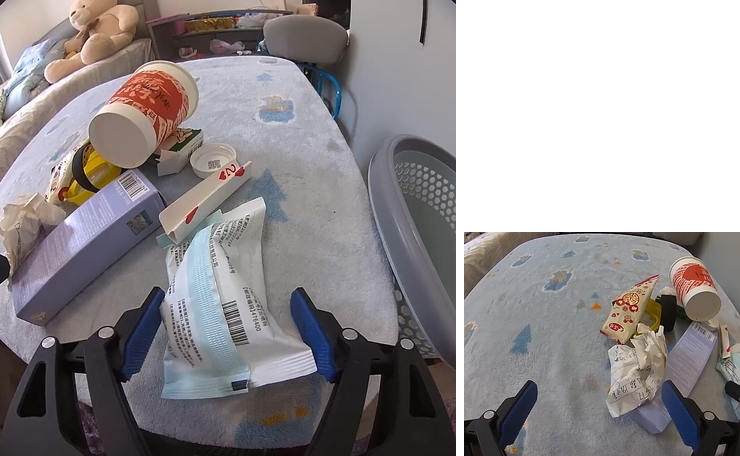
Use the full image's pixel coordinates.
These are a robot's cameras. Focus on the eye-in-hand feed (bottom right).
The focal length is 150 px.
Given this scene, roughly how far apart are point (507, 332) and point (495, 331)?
3.1 cm

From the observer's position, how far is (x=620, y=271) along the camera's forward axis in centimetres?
30.7

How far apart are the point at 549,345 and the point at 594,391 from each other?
0.277 ft

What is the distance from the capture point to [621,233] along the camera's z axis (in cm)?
103.5

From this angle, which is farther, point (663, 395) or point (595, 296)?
point (595, 296)

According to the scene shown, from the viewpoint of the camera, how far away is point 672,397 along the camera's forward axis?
0.303ft

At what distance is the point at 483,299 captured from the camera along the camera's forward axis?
26.2 cm

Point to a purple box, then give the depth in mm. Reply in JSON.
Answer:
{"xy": [686, 362], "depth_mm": 146}

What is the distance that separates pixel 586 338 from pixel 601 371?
0.050 m

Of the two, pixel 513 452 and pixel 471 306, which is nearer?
pixel 513 452

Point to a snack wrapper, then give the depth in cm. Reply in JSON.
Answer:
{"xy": [629, 312], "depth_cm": 18.2}

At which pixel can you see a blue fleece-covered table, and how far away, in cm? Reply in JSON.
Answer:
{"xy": [549, 328], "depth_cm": 21.1}

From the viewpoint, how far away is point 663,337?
0.429 feet

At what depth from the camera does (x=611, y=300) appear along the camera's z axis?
0.812ft

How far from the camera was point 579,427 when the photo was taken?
0.138m

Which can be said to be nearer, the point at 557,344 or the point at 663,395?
the point at 663,395

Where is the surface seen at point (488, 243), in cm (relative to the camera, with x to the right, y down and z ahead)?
(-50.3, -44.8, 43.2)

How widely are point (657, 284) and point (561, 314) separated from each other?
199 millimetres

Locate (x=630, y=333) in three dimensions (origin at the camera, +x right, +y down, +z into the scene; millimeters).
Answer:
(33, -12, 176)

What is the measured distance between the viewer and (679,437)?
128mm
